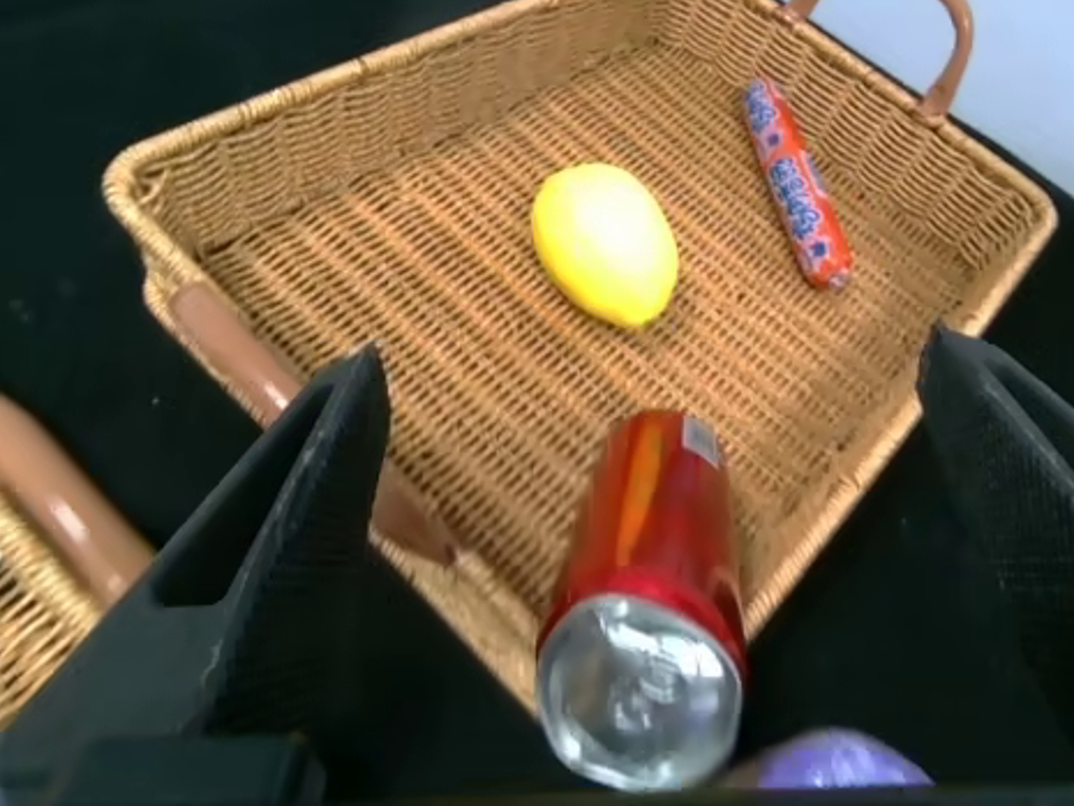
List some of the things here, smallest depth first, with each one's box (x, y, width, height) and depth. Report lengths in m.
1. red soda can: [536, 411, 210, 379], 0.180 m
2. purple object: [758, 730, 175, 60], 0.186 m
3. yellow lemon: [531, 164, 148, 164], 0.346 m
4. red candy bar: [746, 79, 106, 210], 0.433 m

